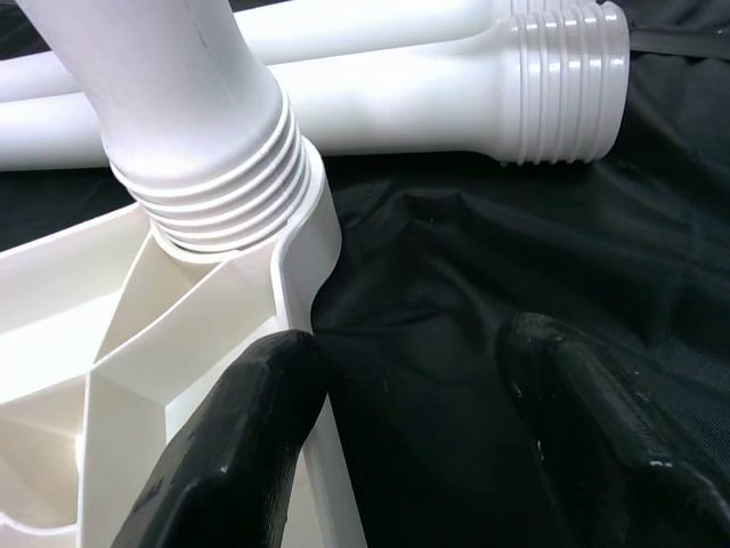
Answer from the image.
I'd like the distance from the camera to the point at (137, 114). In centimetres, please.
10.1 cm
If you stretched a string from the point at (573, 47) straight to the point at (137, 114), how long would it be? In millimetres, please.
120 mm
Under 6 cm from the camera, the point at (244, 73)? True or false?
false
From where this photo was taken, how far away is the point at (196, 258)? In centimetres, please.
12.3 cm
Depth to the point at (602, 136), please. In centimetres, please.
14.4 cm
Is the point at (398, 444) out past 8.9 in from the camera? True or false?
false
